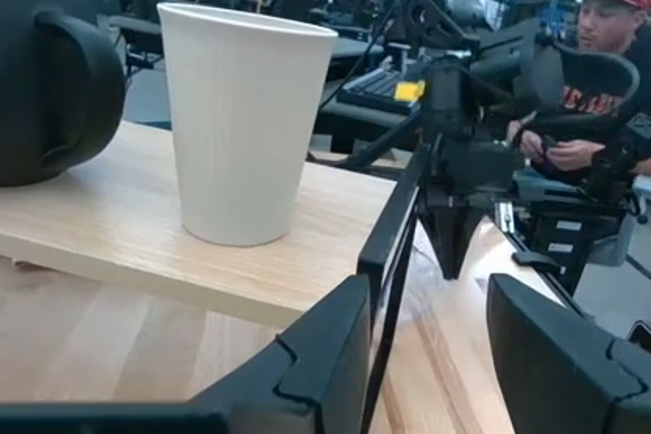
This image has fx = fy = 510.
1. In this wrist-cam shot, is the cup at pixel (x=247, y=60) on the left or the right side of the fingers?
left
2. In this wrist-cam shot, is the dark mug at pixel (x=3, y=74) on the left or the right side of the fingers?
left
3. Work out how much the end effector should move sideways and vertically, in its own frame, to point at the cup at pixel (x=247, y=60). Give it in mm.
left by 67 mm, up by 44 mm
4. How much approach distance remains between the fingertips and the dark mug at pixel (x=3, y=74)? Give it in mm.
134 mm
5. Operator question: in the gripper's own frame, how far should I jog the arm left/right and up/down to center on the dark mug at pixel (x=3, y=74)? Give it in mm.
left by 181 mm, up by 37 mm
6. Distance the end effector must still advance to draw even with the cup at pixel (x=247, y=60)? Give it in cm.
11.9 cm
